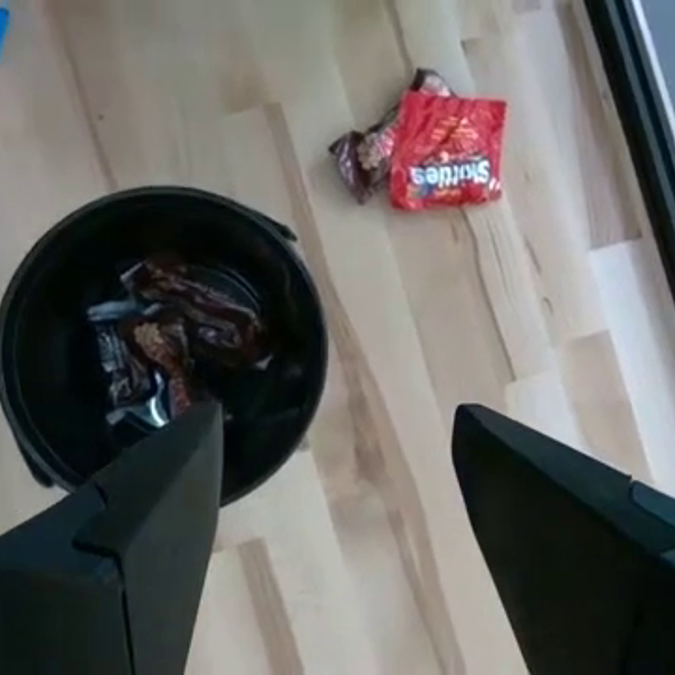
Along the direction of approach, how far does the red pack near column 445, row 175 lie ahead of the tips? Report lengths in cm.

around 30.9 cm

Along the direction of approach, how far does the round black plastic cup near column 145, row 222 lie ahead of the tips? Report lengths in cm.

around 20.8 cm

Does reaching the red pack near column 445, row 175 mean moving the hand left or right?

right

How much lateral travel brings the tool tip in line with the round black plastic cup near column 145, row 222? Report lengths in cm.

left by 8.8 cm

